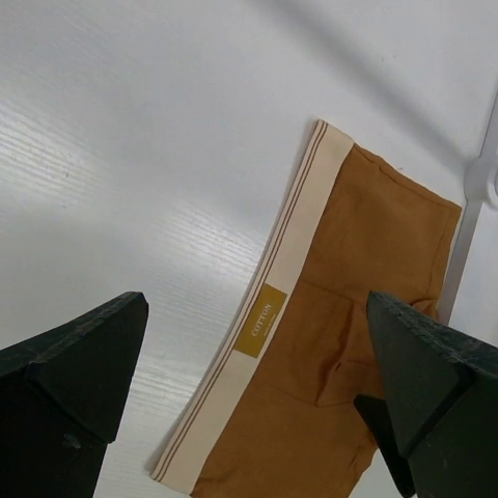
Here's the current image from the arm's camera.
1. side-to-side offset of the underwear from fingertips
Right 0.6 cm.
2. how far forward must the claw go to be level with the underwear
2.1 cm.
